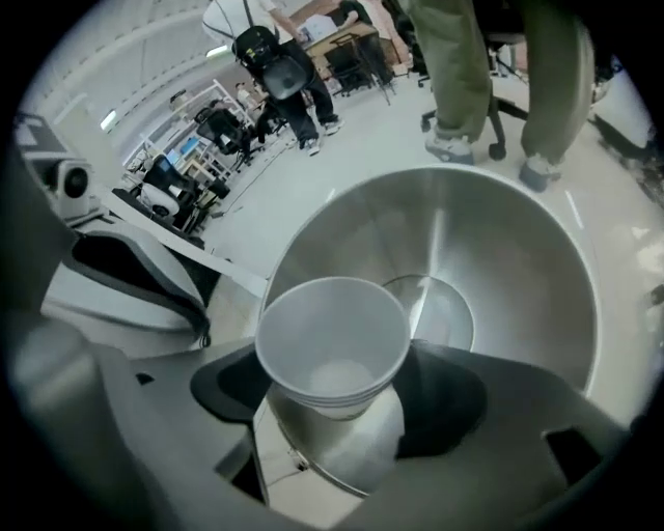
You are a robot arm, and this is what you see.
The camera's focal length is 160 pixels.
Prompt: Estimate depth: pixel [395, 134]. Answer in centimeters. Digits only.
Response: 68.5

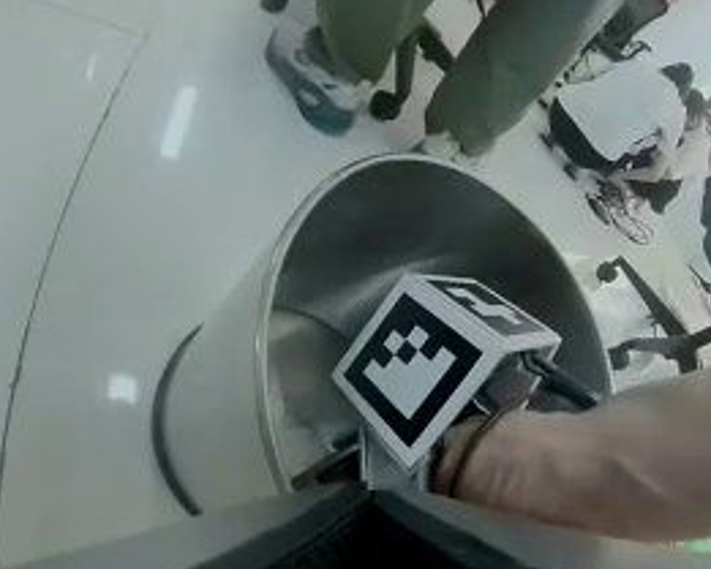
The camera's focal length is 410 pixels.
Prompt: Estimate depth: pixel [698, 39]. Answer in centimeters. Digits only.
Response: 361.7

